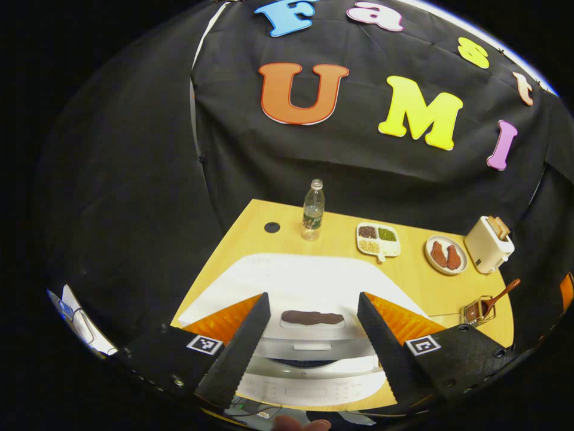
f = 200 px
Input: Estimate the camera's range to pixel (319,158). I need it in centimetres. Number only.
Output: 65.7
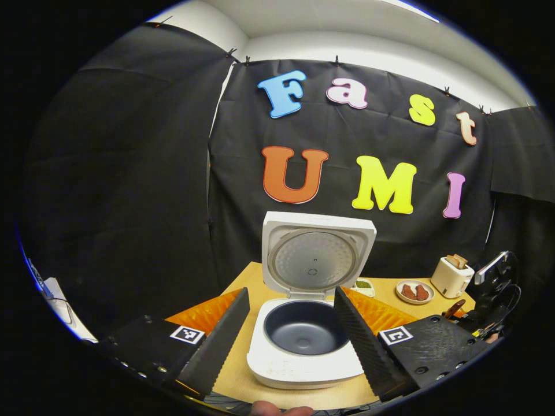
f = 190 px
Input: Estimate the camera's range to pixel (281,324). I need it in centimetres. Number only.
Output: 36.3
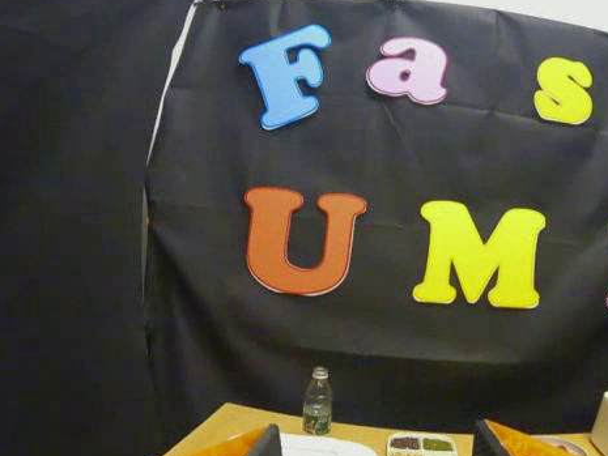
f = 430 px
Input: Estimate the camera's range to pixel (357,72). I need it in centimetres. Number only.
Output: 104.3
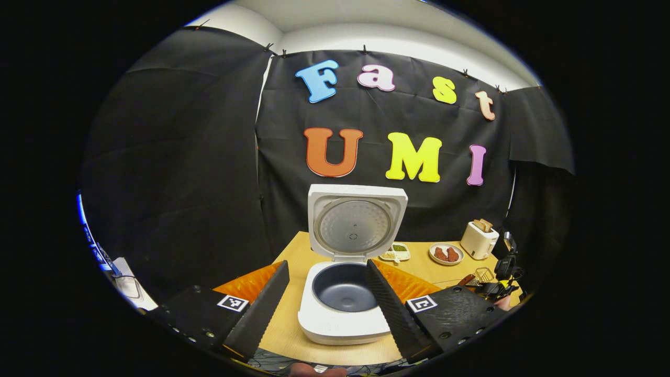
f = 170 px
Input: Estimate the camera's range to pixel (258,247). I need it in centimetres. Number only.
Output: 88.5
